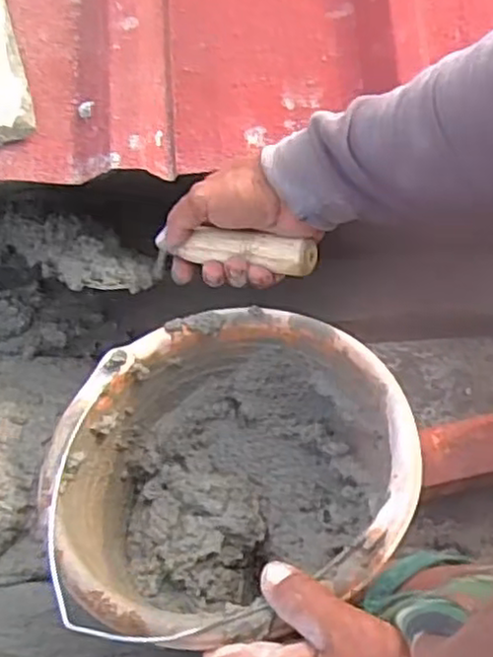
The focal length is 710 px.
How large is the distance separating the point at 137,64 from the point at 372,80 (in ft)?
0.684

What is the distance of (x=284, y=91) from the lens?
24.45 inches

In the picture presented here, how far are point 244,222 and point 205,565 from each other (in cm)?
26.2

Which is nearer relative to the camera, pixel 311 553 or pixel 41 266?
pixel 311 553

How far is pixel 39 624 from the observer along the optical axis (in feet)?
1.993

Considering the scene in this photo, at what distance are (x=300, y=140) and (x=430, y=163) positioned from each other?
0.390 ft

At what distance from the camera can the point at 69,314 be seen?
2.363 feet

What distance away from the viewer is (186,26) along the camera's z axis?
62.5 cm

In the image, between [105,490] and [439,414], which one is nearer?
[105,490]

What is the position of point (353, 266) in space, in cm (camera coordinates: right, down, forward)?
(12.1, -7.0, 79.9)

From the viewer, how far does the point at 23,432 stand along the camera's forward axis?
25.48 inches

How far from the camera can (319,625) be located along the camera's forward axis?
0.387 meters

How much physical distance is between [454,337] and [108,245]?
0.397 metres

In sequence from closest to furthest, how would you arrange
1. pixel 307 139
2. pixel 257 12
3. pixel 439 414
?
1. pixel 307 139
2. pixel 257 12
3. pixel 439 414

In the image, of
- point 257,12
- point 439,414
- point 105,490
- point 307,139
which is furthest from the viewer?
point 439,414

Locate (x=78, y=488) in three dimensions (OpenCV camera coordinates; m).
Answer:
(-0.120, 0.113, 0.510)

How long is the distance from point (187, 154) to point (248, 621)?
0.371 m

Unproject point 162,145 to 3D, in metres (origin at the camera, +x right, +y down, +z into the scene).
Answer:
(-0.072, -0.156, 0.592)

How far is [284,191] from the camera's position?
0.524 meters

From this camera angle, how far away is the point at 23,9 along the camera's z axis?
60.4 cm

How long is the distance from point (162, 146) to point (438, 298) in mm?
369

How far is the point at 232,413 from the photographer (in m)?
0.606

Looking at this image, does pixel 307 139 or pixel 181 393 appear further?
pixel 181 393
